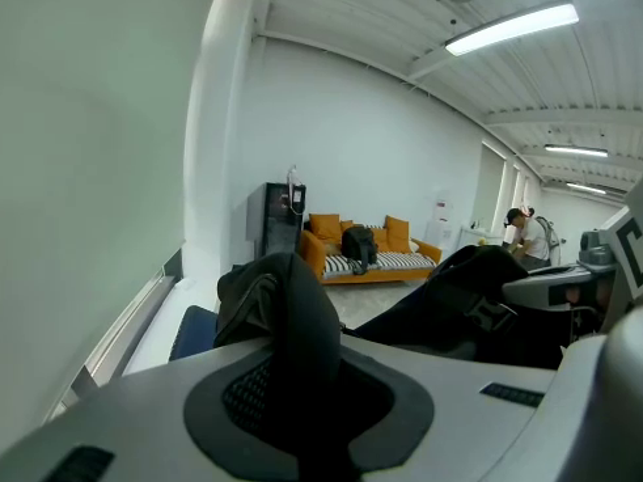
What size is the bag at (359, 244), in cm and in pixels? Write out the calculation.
Actual size ≈ 45.5 cm
Edge pixels: (359, 227), (359, 274)
Size in pixels = 274 - 227 = 47 px
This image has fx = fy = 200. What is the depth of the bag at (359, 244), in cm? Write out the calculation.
Depth = focal length · actual size / size in pixels = 200 · 45.5 / 47 = 193.6 cm
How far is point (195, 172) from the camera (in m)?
0.994
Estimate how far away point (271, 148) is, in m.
1.948
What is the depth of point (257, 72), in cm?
168.1
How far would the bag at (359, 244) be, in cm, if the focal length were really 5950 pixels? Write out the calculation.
Depth = focal length · actual size / size in pixels = 5950 · 45.5 / 47 = 5760.1 cm
